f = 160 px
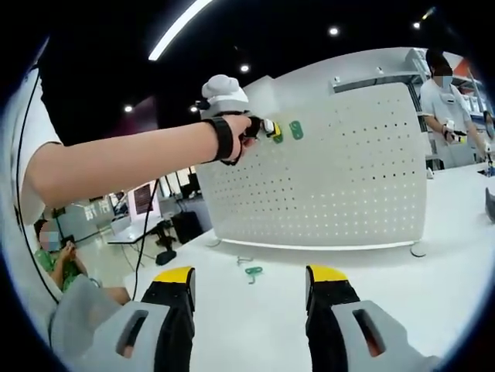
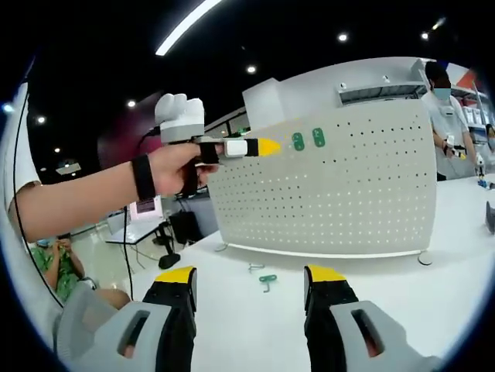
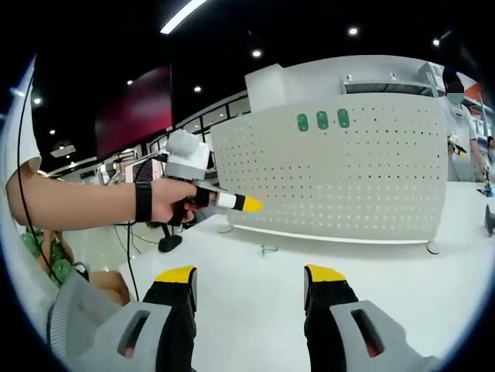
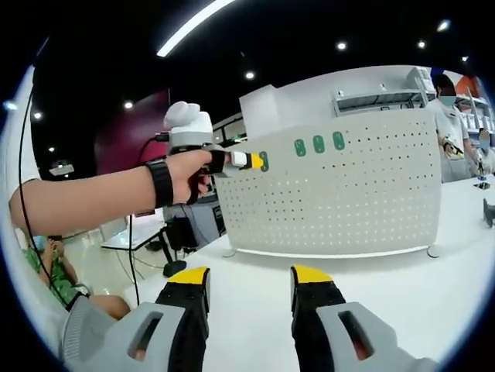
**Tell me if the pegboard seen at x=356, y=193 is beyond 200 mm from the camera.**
yes

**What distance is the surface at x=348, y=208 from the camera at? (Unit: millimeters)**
Depth: 355 mm.

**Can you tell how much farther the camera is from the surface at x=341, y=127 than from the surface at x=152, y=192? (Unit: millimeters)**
The surface at x=341, y=127 sits 161 mm further back.

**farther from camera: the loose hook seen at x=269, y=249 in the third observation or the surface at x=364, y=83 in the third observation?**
That would be the surface at x=364, y=83 in the third observation.

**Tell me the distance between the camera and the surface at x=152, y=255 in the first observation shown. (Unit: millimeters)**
2405 mm from the camera.

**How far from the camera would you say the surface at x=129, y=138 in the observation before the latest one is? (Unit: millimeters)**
About 598 mm.

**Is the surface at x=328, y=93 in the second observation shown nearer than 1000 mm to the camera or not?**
no

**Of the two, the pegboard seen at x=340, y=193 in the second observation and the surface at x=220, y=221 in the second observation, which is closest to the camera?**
Looks like the pegboard seen at x=340, y=193 in the second observation.

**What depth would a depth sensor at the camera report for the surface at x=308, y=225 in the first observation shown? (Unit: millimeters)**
It's 403 mm away.

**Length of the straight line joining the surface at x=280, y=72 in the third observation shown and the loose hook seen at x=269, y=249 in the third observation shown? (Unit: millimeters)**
Roughly 2931 mm in a straight line.

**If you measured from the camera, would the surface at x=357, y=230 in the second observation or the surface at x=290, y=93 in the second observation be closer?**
The surface at x=357, y=230 in the second observation, it seems.

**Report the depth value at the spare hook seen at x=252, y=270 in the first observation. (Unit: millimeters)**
The camera is 377 mm from the spare hook seen at x=252, y=270 in the first observation.

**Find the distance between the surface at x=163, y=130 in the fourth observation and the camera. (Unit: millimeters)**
It's 608 mm away.

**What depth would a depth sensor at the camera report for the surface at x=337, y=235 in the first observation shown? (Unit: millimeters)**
360 mm, roughly.

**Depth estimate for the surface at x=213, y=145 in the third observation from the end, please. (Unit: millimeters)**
Approximately 214 mm.

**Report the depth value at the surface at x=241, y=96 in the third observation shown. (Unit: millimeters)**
The surface at x=241, y=96 in the third observation shown sits about 3487 mm away.

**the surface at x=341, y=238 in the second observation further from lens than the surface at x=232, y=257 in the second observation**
no

